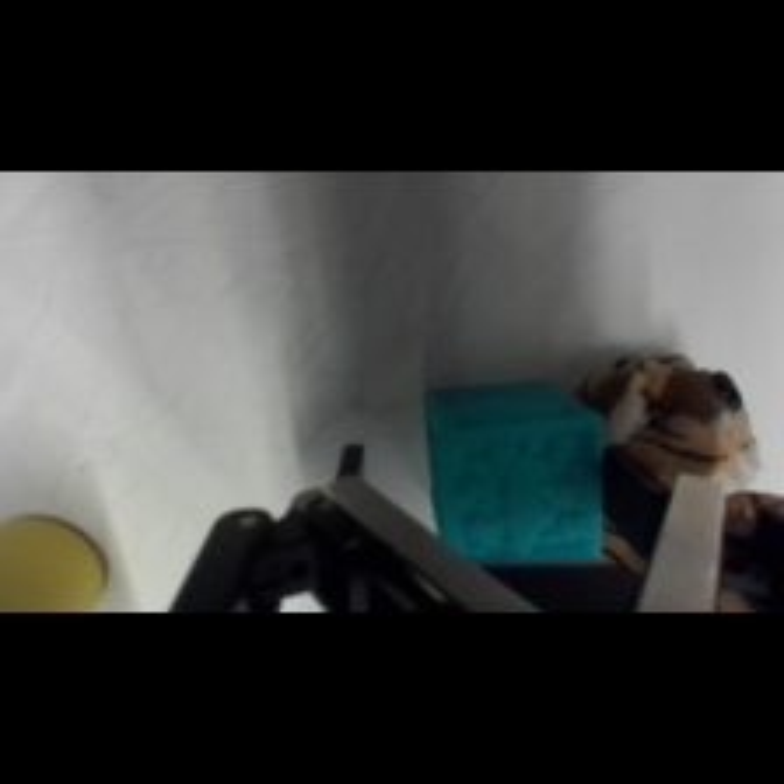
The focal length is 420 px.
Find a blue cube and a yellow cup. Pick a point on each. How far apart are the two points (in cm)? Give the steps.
Blue cube: at (516, 470), depth ≈ 14.1 cm
Yellow cup: at (47, 565), depth ≈ 17.1 cm
Gap across the image ≈ 18.6 cm
Depth gap = 17.1 − 14.1 = 3.0 cm
Distance = √(gap across the image² + depth gap²) = √(18.6² + 3.0²) = 18.8 cm
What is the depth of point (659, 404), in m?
0.15
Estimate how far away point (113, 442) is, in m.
0.18
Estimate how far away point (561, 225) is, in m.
0.17
